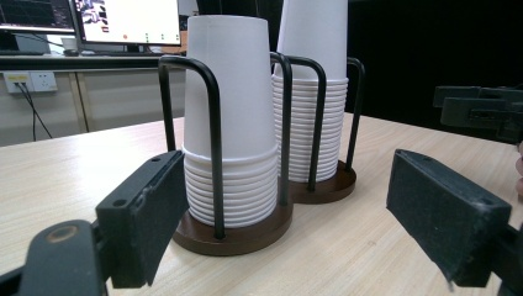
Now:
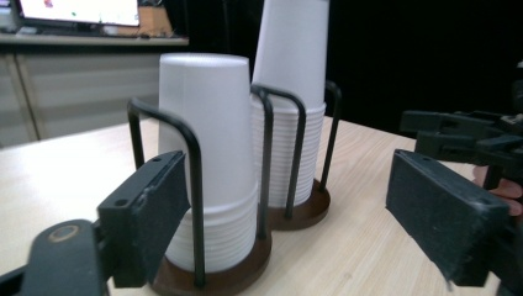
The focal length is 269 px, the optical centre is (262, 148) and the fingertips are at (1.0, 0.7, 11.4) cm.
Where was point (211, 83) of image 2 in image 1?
[232, 37]
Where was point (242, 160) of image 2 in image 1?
[260, 115]
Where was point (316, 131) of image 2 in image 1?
[338, 103]
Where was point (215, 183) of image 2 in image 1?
[234, 133]
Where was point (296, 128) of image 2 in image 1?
[316, 98]
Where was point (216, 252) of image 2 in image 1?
[235, 206]
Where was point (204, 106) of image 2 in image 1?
[225, 58]
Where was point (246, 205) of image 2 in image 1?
[265, 161]
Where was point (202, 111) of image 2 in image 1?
[224, 63]
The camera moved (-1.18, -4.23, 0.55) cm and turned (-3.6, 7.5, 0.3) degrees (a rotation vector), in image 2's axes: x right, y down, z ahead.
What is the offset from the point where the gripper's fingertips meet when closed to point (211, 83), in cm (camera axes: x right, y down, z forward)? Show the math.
Match in image 1: (232, 37)
Lens distortion: small
With the camera's turn undone = (232, 37) rotated by (3.6, -7.5, -0.3) degrees = (194, 14)
Disparity in y = 14 - 83 = -69 px
Pixels from centre = 14 - 148 = -134 px
Depth = (focal length * move down - pixels from centre * move ahead) / disparity = (269 * (-4.23) - (-134) * 0.55) / (-69) = (-1137.87 - (-73.7)) / (-69) = -1064.17 / (-69) = 15.4 cm
Right of the camera = (x - centre x) * depth / focal length = (211 - 262) * 15.4 / 269 = -2.9 cm
Down from the camera = (y - centre y) * depth / focal length = (83 - 148) * 15.4 / 269 = -3.7 cm
From the fingertips = (right, down, depth) - fingertips = (-2.9, -3.7, 15.4) - (1.0, 0.7, 11.4) = (-3.9, -4.4, 4.0) cm
Between the fingers? no
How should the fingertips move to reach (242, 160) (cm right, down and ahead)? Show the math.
Match in image 1: (260, 115)
Lens distortion: small
With the camera's turn undone = (260, 115) rotated by (3.6, -7.5, -0.3) degrees = (224, 97)
Disparity in y = 97 - 160 = -63 px
Pixels from centre = 97 - 148 = -51 px
Depth = (focal length * move down - pixels from centre * move ahead) / disparity = (269 * (-4.23) - (-51) * 0.55) / (-63) = (-1137.87 - (-28.05)) / (-63) = -1109.82 / (-63) = 17.6 cm
Right of the camera = (x - centre x) * depth / focal length = (242 - 262) * 17.6 / 269 = -1.3 cm
Down from the camera = (y - centre y) * depth / focal length = (160 - 148) * 17.6 / 269 = 0.8 cm
From the fingertips = (right, down, depth) - fingertips = (-1.3, 0.8, 17.6) - (1.0, 0.7, 11.4) = (-2.3, 0.1, 6.2) cm
Between the fingers? no
